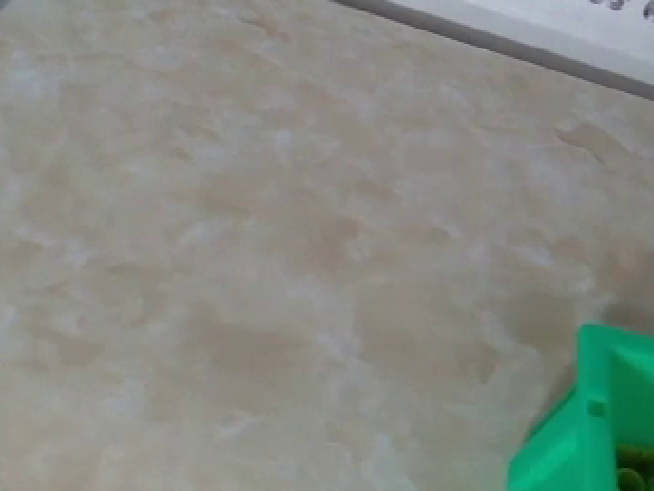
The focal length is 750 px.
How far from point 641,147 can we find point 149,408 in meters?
0.33

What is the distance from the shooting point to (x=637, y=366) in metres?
0.28

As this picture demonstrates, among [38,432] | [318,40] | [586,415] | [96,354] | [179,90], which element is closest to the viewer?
[586,415]

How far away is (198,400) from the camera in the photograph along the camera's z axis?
0.32 m

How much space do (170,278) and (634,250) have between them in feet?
0.82

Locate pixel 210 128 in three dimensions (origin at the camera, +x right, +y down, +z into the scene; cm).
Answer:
(-6.5, -6.5, 42.2)

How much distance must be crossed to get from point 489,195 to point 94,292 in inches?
8.63

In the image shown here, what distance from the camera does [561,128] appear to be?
0.47 m

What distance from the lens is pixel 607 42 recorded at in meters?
0.51

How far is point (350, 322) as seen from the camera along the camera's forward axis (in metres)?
0.36

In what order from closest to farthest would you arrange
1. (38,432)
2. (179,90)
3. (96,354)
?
1. (38,432)
2. (96,354)
3. (179,90)

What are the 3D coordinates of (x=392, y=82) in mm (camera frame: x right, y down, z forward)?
(40, -99, 469)

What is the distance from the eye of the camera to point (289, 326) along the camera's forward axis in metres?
0.35

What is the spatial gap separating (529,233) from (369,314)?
0.11 metres

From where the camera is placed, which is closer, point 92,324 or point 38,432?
point 38,432

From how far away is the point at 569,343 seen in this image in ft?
1.21

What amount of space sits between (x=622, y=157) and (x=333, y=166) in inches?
7.00

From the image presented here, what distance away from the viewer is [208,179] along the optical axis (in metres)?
0.40

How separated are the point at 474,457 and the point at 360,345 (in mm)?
72

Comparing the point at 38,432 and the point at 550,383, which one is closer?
the point at 38,432

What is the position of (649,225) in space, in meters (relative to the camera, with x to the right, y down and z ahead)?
(0.180, -0.011, 0.427)

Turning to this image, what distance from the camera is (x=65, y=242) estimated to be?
36.1 cm

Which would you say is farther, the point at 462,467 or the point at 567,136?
the point at 567,136
